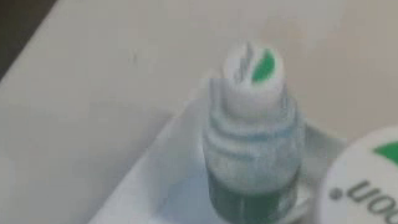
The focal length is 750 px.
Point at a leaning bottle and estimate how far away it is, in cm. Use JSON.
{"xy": [250, 146], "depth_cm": 42.2}
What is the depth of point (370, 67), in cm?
61.2
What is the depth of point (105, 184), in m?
0.581
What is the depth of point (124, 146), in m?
0.595
